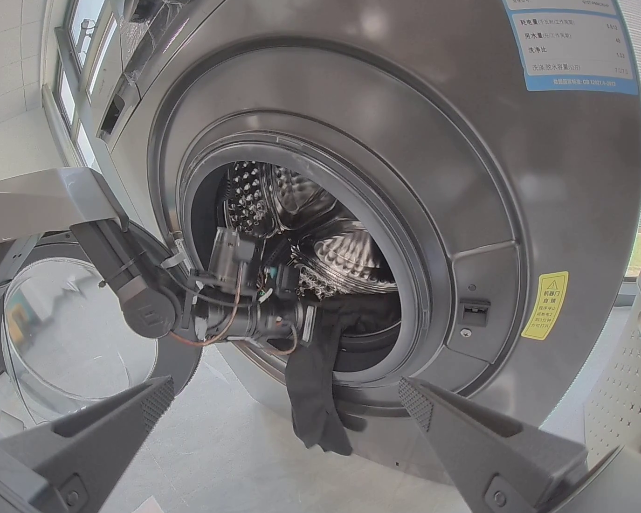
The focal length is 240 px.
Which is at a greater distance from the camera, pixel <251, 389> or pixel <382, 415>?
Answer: Measured from the camera, the farther of pixel <251, 389> and pixel <382, 415> is pixel <251, 389>.
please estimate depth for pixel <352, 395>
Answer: The distance from the camera to pixel <352, 395> is 0.313 meters.
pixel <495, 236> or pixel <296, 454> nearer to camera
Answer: When pixel <495, 236> and pixel <296, 454> are compared by distance to the camera, the closer is pixel <495, 236>.
